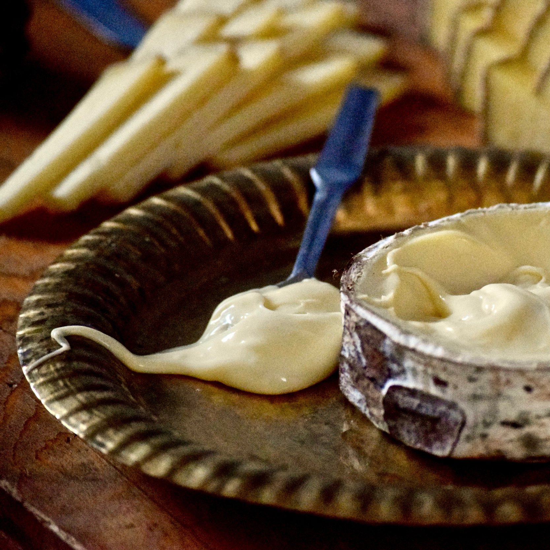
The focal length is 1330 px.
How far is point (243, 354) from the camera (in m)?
0.345
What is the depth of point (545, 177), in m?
0.433
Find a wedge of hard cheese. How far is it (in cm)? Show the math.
Position in the image: (148, 123)
Edge pixels: (56, 207), (229, 48)
Apparent size = √((229 − 56)² + (207 − 48)²) = 235 px
Actual size ≈ 8.2 cm
Depth = focal length × actual size / apparent size = 1330 × 8.2 / 235 = 46.4 cm
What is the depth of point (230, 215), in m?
0.416
